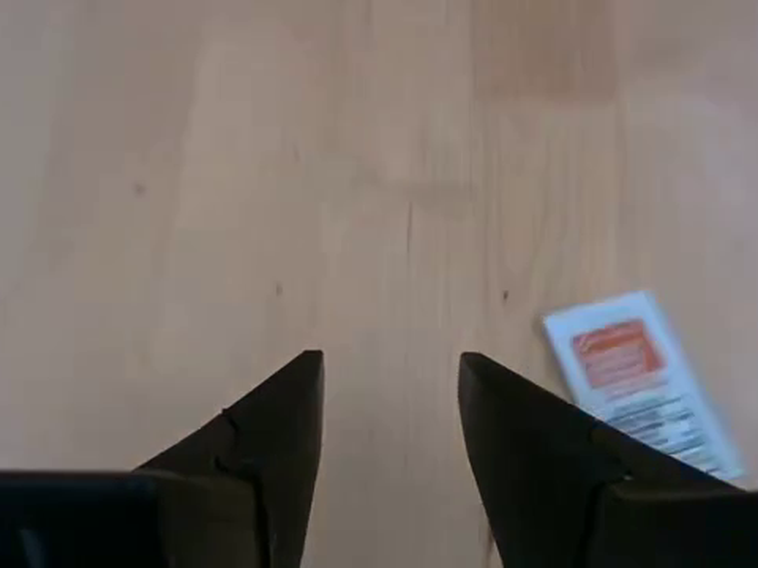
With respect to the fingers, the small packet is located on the right.
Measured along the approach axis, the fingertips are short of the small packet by 3.5 centimeters.
